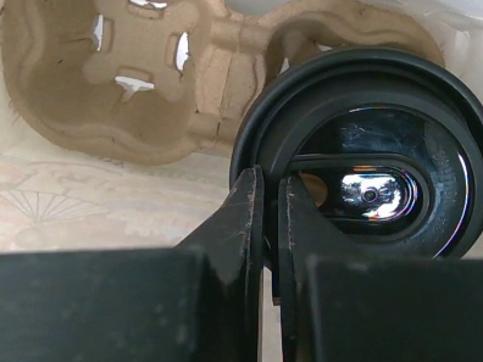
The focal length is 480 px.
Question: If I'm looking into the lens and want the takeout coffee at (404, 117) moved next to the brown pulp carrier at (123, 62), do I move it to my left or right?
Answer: right

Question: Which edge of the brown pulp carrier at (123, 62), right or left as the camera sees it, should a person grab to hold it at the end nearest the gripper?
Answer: right

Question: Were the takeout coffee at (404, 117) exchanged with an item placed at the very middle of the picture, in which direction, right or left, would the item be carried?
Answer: right

